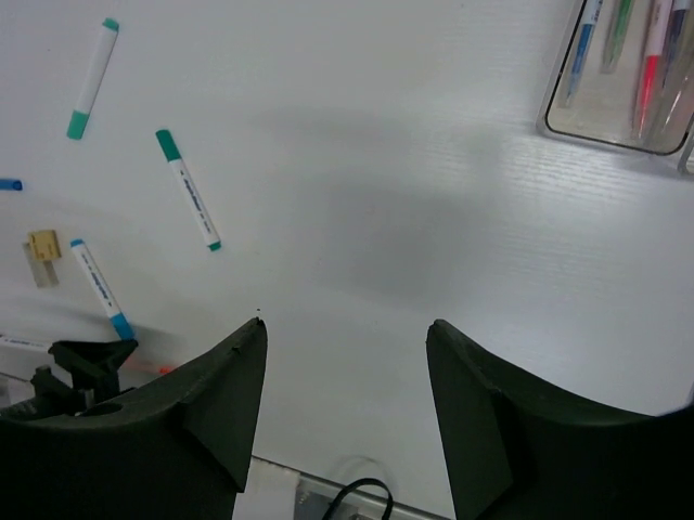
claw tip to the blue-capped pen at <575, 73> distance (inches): 11
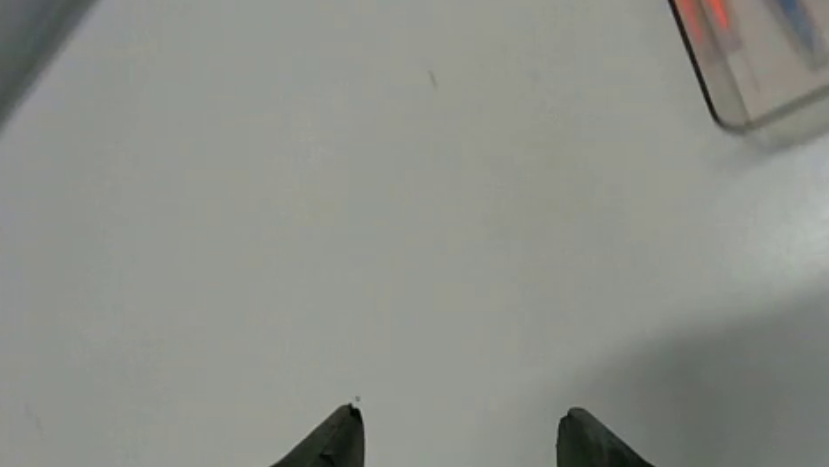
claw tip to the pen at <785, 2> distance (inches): 8
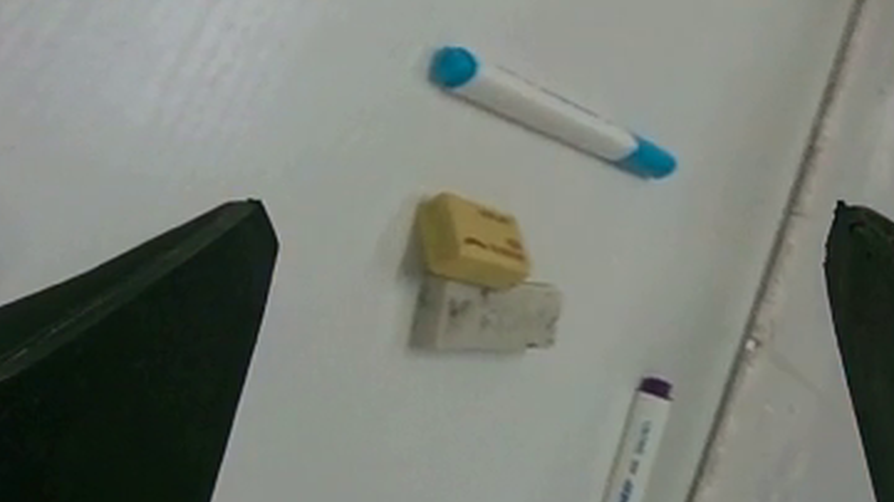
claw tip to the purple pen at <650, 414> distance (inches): 10
